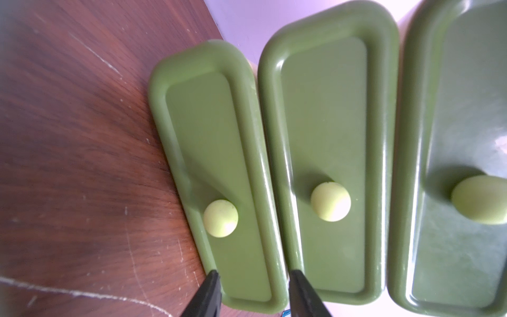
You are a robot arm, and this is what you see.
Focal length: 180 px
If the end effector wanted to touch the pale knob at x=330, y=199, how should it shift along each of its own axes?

right by 4.8 centimeters / up by 2.4 centimeters / forward by 2.9 centimeters

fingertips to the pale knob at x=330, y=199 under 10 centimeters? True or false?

true

